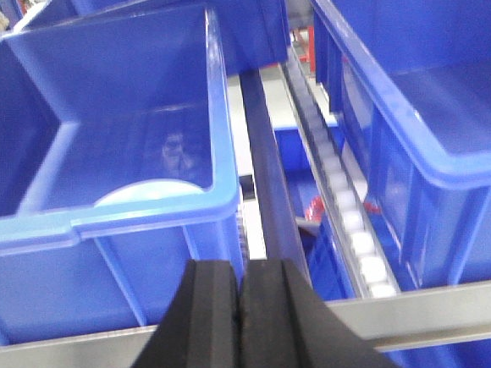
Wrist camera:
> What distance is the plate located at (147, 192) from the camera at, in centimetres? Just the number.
49.2
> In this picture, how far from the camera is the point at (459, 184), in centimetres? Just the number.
29.3
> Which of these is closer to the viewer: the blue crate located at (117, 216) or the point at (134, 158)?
blue crate located at (117, 216)
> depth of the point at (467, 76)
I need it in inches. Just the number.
27.4
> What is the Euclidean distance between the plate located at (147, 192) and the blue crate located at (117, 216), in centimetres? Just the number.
19.8
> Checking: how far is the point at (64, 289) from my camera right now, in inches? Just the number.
14.4
